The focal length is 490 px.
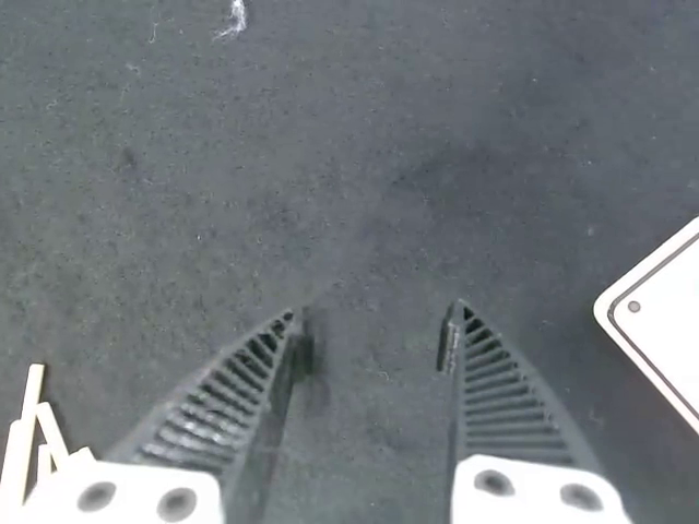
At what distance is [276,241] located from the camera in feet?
0.73

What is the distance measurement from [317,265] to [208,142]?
0.08 metres

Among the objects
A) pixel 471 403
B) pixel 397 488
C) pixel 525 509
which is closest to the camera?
pixel 525 509

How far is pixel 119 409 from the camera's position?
0.22m

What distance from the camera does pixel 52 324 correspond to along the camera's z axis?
235 millimetres

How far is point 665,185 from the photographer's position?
0.20m

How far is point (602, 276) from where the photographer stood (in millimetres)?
198

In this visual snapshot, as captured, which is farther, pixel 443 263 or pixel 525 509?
pixel 443 263

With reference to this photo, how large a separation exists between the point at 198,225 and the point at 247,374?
0.14 metres

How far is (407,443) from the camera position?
0.20m

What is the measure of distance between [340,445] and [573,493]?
14.1cm

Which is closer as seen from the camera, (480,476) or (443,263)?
(480,476)

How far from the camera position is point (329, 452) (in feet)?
0.68

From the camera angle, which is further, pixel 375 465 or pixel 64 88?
pixel 64 88

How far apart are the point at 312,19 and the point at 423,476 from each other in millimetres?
209

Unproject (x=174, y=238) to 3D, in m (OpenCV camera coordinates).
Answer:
(-0.079, -0.007, 0.231)

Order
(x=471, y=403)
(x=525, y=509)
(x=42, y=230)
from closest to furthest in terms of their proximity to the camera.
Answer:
(x=525, y=509)
(x=471, y=403)
(x=42, y=230)

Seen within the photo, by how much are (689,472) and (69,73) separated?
0.33 metres

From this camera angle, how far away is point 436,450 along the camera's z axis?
7.84 inches

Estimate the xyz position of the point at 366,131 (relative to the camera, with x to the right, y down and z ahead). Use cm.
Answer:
(1.0, -5.5, 22.3)

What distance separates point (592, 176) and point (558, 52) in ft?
0.18

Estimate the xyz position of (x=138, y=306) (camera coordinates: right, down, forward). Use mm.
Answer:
(-94, 24, 229)

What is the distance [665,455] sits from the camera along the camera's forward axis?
186 mm
